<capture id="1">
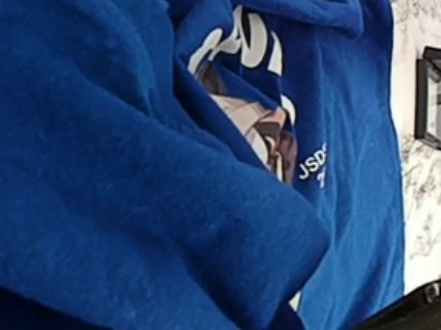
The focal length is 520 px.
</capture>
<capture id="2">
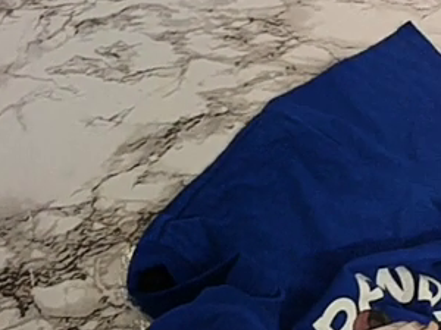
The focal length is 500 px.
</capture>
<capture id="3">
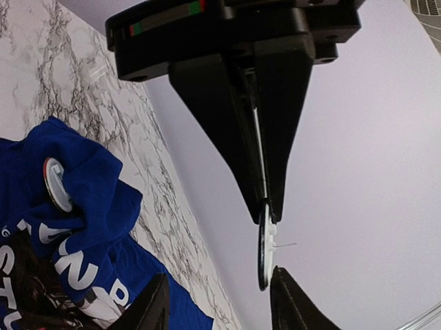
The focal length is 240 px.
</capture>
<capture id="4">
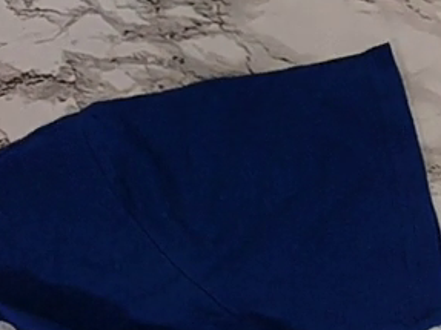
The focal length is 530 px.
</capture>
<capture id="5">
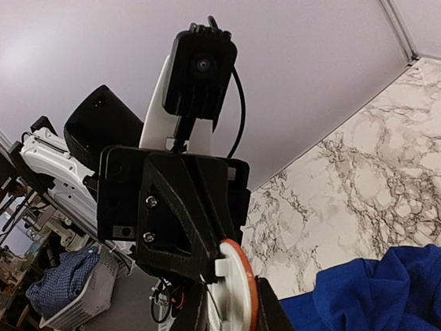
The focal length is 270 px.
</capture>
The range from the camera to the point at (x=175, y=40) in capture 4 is 34 cm.
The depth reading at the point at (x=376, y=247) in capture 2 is 31 cm.
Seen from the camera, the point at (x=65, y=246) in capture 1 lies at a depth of 9 cm.
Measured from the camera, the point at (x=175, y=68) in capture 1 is 14 cm away.
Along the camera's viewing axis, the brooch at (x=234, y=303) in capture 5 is 8 cm out.
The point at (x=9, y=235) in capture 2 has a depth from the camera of 28 cm.
